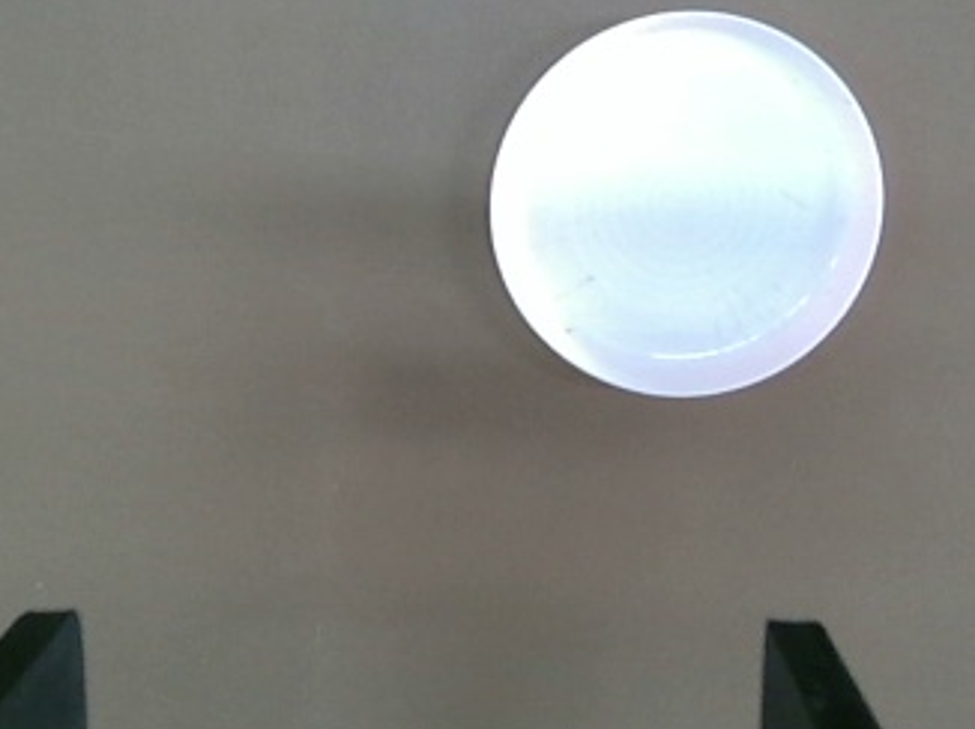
Question: Not the length, the width: how wide is the white plate? Roughly is fine. Spell it out.
Answer: Eighteen centimetres.

Question: How far off is the white plate from whoever took this picture? Roughly is fine. Spell it out.
Answer: Fifty-six centimetres.

